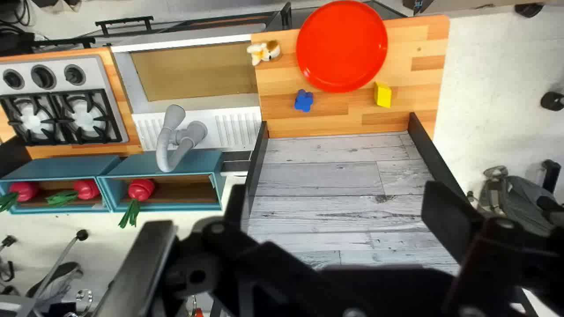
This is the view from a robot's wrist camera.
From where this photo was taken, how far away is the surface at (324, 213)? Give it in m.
0.533
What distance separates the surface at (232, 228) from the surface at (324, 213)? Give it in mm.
433
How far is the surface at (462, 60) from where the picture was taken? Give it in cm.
117.3
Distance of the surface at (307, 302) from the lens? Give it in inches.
2.9
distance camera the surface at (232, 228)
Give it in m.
0.114
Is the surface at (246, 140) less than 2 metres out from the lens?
yes
